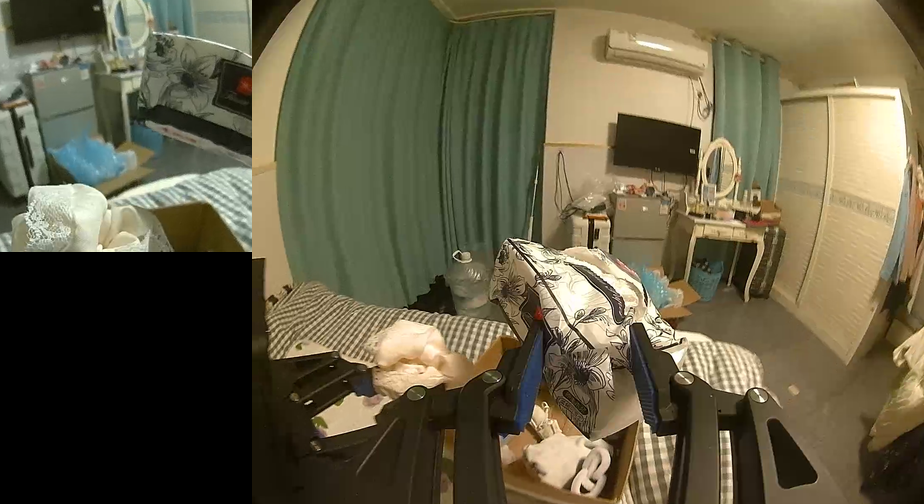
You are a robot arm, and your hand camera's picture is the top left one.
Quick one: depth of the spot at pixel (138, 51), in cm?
I'd say 228.9cm.
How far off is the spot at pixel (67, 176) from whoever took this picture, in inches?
I'd estimate 61.5in.
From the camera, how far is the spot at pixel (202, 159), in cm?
Somewhere near 216.2cm.
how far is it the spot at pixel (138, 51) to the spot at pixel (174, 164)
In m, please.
Roughly 0.946m.
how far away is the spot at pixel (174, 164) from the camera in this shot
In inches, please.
About 82.3in.
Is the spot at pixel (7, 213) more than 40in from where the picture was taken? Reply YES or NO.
YES
